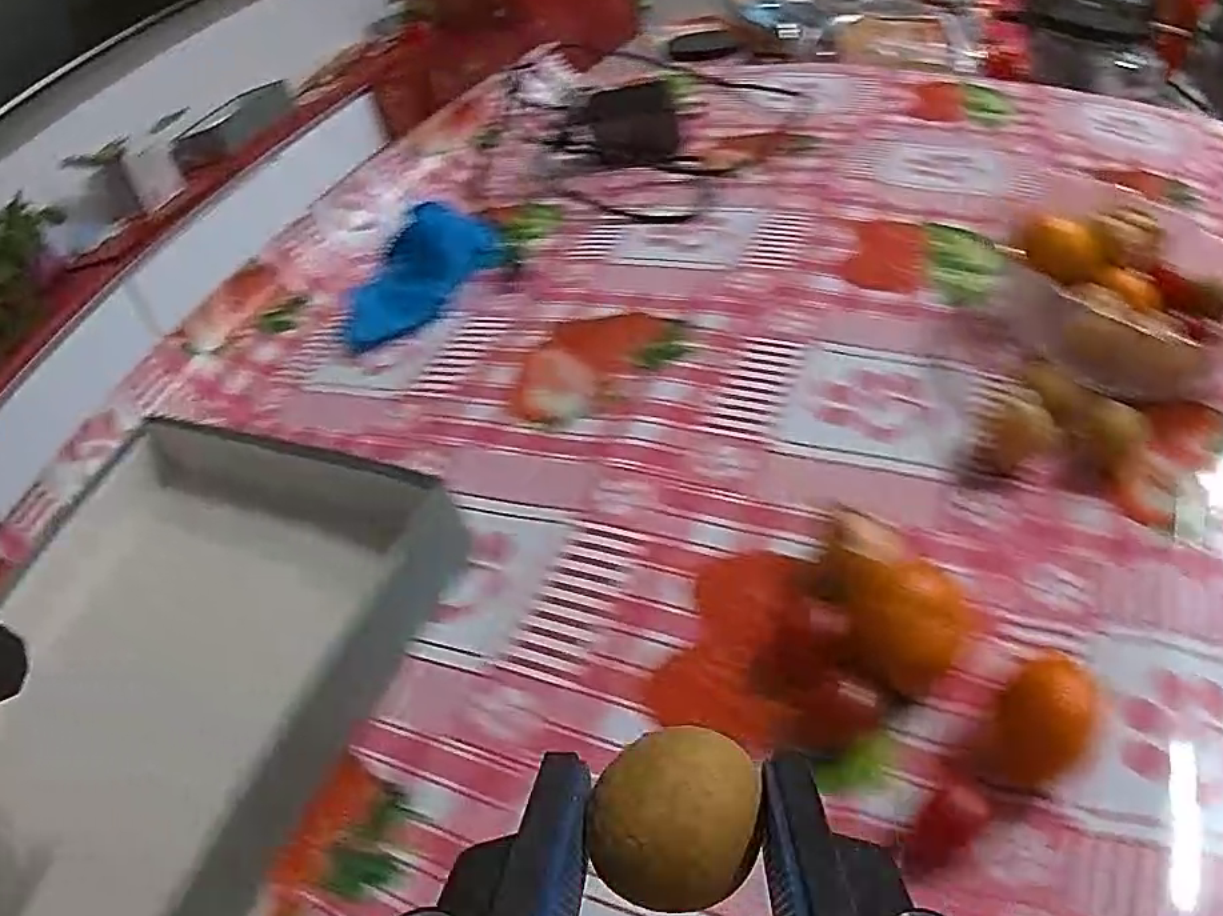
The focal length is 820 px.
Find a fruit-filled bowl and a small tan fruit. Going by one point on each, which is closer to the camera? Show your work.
Fruit-filled bowl: at (1135, 318), depth ≈ 26.6 cm
Small tan fruit: at (675, 820), depth ≈ 10.1 cm
Depths: 10.1 < 26.6
Answer: small tan fruit
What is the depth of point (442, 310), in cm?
41.1
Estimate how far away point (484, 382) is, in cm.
36.4
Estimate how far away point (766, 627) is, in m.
0.255
